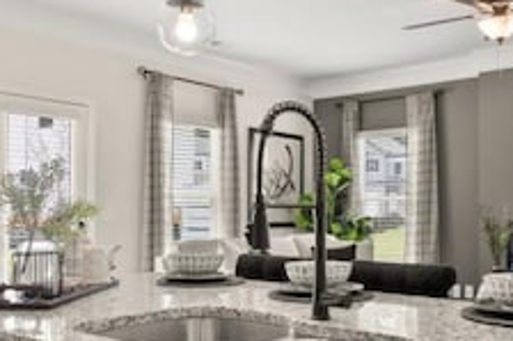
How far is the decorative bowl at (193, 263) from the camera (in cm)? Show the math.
Edge pixels: (163, 264), (224, 265)
Real size: about 22.6 cm
Apparent size = sqrt((224 - 163)^2 + (265 - 264)^2) = 61 px
Focal length: about 650 px
Distance = focal length * real size / apparent size = 650 * 22.6 / 61 = 240.8 cm
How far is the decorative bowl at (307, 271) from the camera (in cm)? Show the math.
Edge pixels: (285, 273), (351, 273)
Real size: about 19.9 cm
Apparent size = 351 - 285 = 66 px
Distance = focal length * real size / apparent size = 650 * 19.9 / 66 = 196.0 cm
